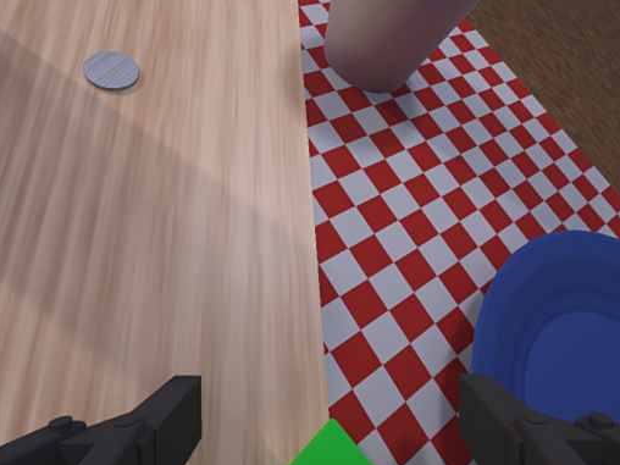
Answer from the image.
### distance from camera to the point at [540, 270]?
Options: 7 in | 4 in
7 in

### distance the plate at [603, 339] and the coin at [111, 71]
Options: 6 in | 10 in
10 in

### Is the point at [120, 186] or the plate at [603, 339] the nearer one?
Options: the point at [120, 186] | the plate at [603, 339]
the point at [120, 186]

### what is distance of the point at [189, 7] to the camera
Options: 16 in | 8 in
8 in

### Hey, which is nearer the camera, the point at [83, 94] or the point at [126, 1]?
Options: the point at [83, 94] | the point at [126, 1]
the point at [83, 94]

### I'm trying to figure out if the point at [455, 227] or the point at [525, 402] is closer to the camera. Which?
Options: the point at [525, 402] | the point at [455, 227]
the point at [525, 402]

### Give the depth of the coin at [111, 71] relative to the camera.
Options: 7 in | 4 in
7 in

